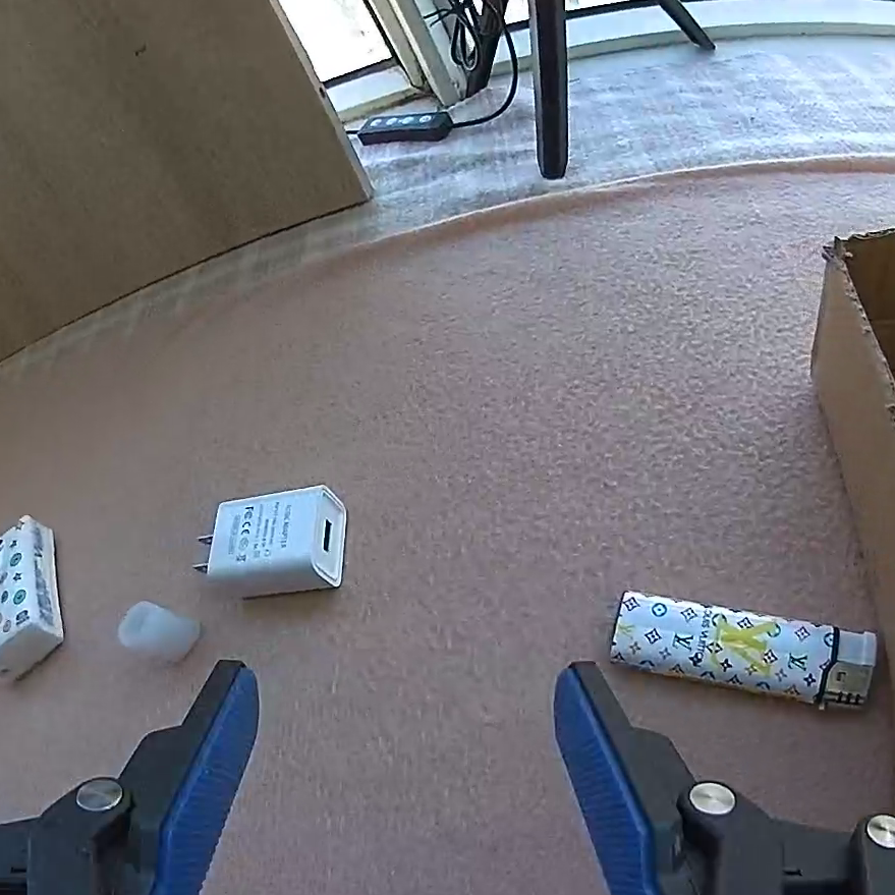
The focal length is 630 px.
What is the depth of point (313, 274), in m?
0.33
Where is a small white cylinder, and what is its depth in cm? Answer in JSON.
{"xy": [154, 633], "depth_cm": 22.9}
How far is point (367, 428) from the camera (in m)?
0.26
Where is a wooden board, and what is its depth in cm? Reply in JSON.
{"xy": [41, 87], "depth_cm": 28.2}
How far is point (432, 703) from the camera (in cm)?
19.8
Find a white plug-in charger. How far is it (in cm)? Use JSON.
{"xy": [273, 542], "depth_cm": 22.3}
